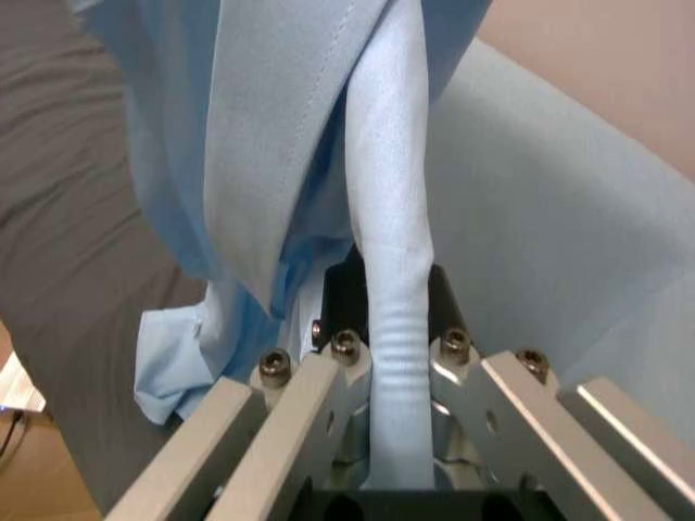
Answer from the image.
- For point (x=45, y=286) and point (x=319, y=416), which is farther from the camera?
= point (x=45, y=286)
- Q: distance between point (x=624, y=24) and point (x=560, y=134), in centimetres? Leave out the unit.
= 13.8
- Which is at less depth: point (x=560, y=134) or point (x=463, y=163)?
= point (x=560, y=134)
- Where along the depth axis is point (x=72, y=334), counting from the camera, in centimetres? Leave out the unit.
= 55.1
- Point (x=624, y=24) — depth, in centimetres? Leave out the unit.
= 51.8
